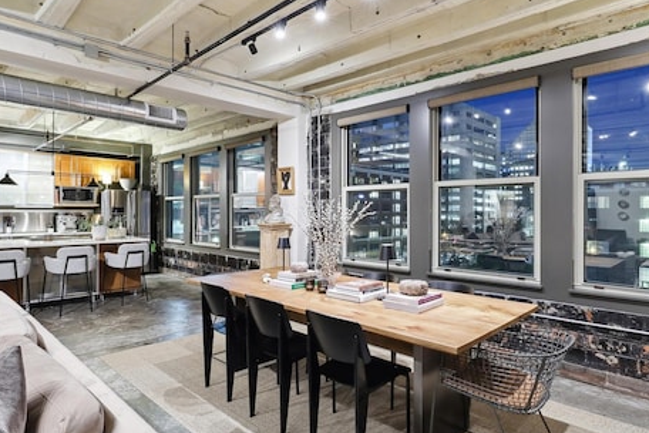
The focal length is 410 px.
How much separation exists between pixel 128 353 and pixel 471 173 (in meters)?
3.84

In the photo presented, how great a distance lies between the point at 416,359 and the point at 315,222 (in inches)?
53.2

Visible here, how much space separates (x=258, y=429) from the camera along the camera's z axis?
2.56 meters

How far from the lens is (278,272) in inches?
141

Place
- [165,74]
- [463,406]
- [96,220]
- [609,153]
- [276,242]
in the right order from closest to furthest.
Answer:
[463,406] → [609,153] → [165,74] → [276,242] → [96,220]

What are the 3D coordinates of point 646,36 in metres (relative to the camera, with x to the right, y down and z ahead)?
(2.43, -1.36, 3.14)

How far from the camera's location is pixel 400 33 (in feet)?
12.8

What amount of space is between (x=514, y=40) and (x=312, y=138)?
2680 mm

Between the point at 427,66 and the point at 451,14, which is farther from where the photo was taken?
the point at 427,66

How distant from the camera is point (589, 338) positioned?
3.36 m

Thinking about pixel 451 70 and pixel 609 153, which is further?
pixel 451 70

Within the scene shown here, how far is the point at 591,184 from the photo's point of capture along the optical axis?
11.4 ft

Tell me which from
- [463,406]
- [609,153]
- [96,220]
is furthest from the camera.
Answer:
[96,220]

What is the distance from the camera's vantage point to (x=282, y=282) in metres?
3.22

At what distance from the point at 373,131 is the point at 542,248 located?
2381mm

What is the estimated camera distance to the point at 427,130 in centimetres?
440

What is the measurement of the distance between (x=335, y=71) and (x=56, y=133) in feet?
20.9

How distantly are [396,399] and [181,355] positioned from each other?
2.06m

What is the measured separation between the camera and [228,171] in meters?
6.99

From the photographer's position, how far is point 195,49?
4258 millimetres

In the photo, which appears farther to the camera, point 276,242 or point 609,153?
point 276,242

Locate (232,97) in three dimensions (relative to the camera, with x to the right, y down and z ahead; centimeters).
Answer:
(-110, -142, 482)

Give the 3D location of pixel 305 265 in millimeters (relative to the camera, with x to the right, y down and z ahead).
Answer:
(-168, 416, 3445)
